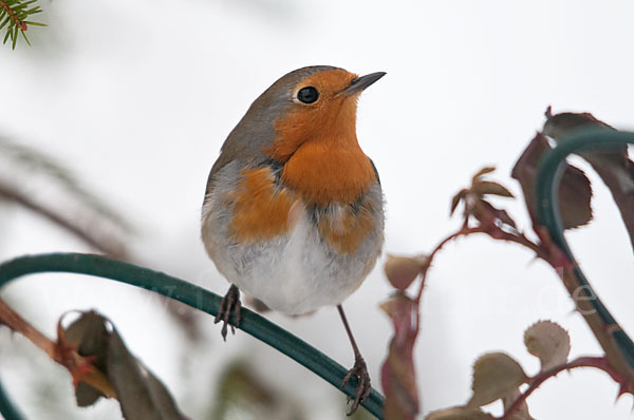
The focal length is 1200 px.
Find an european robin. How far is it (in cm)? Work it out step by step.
Position in the image: (297, 202)
Edge pixels: (300, 69), (351, 411)
Size in pixels = √((351 − 300)² + (411 − 69)²) = 346 px
Physical size ≈ 12.6 cm
Depth = focal length × physical size ÷ size in pixels = 1200 × 12.6 ÷ 346 = 43.7 cm
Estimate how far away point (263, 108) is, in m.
0.459
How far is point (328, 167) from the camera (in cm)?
42.5
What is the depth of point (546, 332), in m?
0.311
